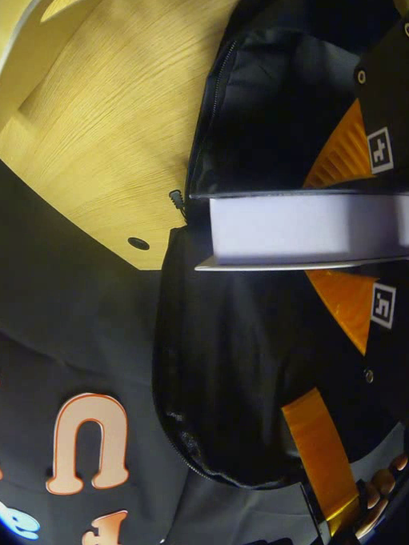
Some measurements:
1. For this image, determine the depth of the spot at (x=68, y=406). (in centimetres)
It's 45.7 centimetres away.
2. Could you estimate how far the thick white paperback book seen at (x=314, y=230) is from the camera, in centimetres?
The thick white paperback book seen at (x=314, y=230) sits about 11.4 centimetres away.
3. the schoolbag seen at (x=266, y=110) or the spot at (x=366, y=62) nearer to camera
The nearer one is the spot at (x=366, y=62).
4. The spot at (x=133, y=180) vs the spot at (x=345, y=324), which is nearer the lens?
Should be the spot at (x=345, y=324).
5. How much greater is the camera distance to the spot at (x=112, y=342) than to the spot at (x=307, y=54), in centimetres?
Approximately 51.1 centimetres.
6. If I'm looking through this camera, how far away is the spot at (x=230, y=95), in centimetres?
Maybe 16.6 centimetres.
